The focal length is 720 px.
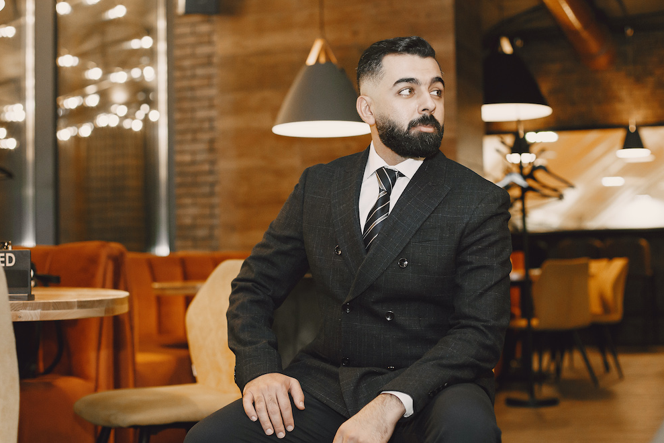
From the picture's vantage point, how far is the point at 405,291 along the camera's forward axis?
1.55 metres

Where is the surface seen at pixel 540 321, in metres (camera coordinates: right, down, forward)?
(1.49, 0.72, 5.12)

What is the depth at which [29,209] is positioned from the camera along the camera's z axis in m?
4.89

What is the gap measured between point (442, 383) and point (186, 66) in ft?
16.8

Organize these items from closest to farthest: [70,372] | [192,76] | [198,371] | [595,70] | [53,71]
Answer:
1. [198,371]
2. [70,372]
3. [53,71]
4. [192,76]
5. [595,70]

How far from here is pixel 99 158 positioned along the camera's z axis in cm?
561

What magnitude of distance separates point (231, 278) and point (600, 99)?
8.98 meters

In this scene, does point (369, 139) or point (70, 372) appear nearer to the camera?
point (70, 372)

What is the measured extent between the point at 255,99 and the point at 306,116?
2.31 metres

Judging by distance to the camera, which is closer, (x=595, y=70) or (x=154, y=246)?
(x=154, y=246)

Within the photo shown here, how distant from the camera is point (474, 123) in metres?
5.32

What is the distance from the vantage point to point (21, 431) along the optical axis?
2610 mm

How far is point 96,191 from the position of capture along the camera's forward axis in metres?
5.54

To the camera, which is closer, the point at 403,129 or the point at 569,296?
the point at 403,129

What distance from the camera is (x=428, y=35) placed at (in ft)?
16.9

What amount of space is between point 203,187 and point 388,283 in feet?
15.1

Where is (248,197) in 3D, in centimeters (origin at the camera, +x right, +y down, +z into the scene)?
(-68, -20, 581)

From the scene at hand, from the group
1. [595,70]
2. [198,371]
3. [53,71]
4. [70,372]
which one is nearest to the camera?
[198,371]

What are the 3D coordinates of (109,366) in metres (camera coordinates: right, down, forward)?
(-0.91, 0.60, 2.94)

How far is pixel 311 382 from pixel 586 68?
9.62 m

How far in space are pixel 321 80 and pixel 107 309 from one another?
2.05m

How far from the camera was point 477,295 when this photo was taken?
150cm

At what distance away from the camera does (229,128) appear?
5890 millimetres
